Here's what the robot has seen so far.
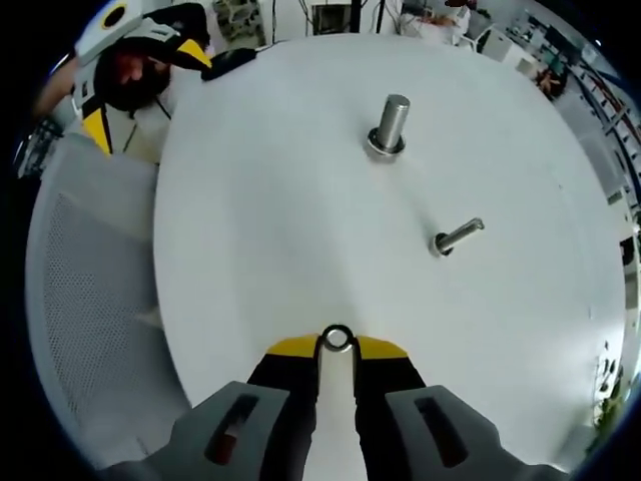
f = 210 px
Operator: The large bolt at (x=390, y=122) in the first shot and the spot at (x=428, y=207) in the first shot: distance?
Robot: 7.9 cm.
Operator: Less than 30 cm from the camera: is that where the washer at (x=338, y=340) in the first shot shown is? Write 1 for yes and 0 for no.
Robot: 1
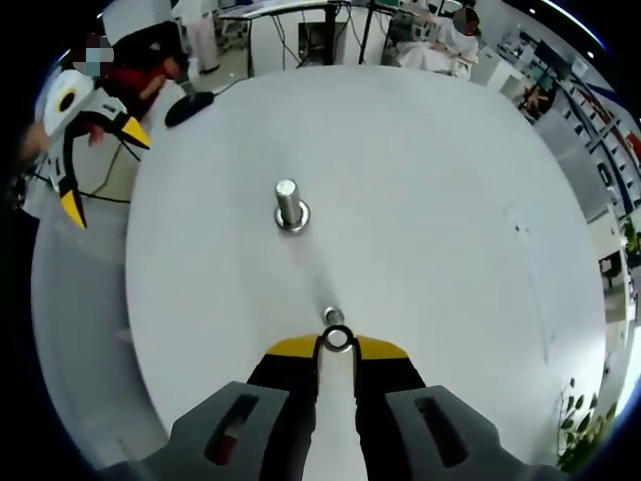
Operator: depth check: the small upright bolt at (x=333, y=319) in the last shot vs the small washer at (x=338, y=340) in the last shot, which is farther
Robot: The small upright bolt.
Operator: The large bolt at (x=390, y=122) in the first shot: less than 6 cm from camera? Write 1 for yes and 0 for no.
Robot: 0
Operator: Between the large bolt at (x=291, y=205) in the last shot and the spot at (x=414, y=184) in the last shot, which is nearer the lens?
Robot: The large bolt at (x=291, y=205) in the last shot.
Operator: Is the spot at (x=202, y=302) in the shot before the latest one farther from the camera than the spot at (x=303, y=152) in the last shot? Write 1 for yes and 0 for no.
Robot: 0
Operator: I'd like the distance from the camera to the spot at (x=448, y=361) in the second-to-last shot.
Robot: 13.5 cm.
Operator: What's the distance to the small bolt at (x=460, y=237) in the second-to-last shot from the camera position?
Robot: 12.4 cm.
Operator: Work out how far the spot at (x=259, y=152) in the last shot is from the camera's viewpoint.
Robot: 25.6 cm.
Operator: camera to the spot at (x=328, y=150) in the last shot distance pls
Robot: 26.1 cm.
